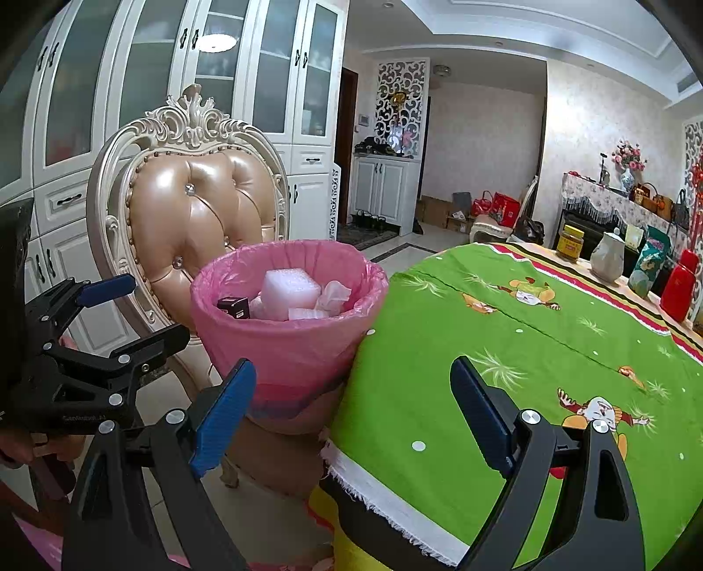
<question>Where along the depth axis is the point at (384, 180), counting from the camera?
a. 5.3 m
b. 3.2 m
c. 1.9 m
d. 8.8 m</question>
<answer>b</answer>
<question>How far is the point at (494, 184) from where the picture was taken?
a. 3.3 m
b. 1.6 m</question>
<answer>a</answer>
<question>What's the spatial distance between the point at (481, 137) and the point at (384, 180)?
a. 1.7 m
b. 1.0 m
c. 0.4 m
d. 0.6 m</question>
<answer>a</answer>
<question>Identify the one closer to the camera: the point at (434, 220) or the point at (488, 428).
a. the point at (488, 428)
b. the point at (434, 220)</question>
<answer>a</answer>
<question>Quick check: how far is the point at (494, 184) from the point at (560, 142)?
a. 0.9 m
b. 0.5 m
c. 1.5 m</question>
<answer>c</answer>
